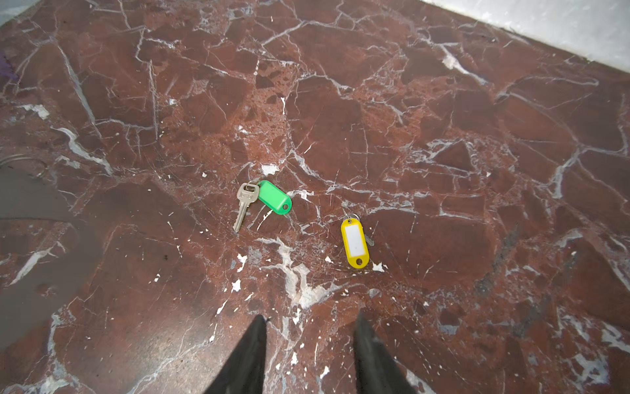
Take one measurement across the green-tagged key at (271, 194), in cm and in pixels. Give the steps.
Actual size ~ 4.5 cm
Endpoints: (259, 185), (290, 210)
Apparent size = sqrt((290 - 259)**2 + (210 - 185)**2) = 40 px
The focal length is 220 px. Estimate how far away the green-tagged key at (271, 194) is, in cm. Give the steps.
Depth = focal length * actual size / apparent size = 220 * 4.5 / 40 = 24.8 cm
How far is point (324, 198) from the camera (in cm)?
25.1
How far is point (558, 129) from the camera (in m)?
0.272
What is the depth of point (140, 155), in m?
0.278
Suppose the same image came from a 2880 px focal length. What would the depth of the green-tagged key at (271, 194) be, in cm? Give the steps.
Depth = focal length * actual size / apparent size = 2880 * 4.5 / 40 = 324.0 cm
